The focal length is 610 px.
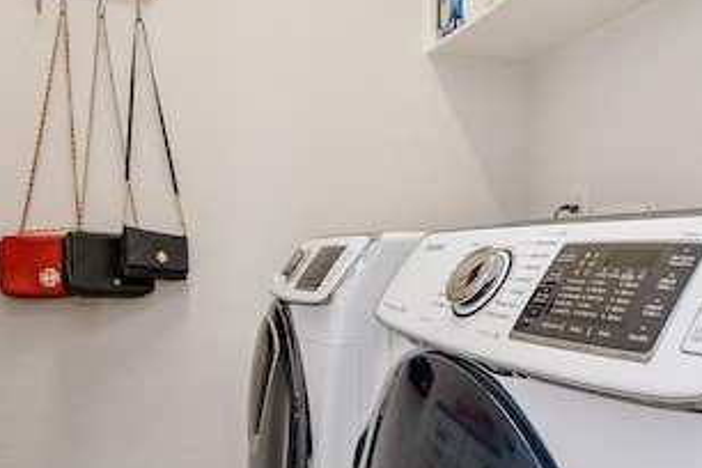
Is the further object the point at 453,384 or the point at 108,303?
the point at 108,303

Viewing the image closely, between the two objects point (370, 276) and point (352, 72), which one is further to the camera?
point (352, 72)

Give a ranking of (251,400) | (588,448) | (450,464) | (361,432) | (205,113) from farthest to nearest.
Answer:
(205,113), (251,400), (361,432), (450,464), (588,448)

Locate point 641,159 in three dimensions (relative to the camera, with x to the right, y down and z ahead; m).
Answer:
(0.71, -0.18, 1.47)

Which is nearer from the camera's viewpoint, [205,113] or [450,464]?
[450,464]

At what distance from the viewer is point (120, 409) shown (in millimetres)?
1635

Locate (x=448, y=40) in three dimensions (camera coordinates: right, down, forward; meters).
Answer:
(0.28, -0.56, 1.76)

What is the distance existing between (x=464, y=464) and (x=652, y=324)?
276 mm

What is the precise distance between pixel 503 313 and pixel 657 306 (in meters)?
0.16

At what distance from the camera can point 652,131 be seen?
1.43 m

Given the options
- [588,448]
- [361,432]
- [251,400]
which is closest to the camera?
[588,448]

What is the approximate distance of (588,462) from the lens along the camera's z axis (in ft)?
1.52

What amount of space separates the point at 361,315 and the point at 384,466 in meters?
0.24

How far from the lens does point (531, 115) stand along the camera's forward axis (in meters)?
1.97

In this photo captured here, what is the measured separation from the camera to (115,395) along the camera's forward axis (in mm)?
1634

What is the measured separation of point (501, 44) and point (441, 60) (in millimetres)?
194

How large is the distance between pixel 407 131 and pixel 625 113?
2.05 ft

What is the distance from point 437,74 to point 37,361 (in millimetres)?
1399

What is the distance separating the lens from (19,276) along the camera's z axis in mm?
1486

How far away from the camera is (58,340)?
1600 millimetres

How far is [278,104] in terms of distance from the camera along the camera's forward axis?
177 centimetres

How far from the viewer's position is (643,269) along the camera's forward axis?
0.48 metres

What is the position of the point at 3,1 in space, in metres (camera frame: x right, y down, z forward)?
(-0.88, -0.59, 1.59)
